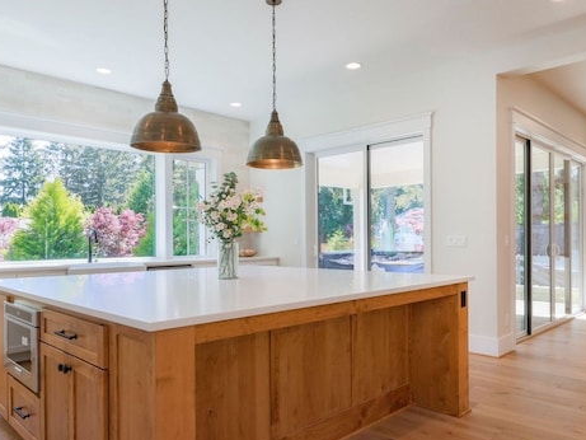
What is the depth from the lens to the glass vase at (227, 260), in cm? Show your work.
Edges: (228, 240), (228, 280)
Physical size across the line of sight: about 24.6 cm
Apparent size = 280 - 240 = 40 px
Focal length: about 450 px
Distance from the camera = focal length * physical size / apparent size = 450 * 24.6 / 40 = 276.8 cm
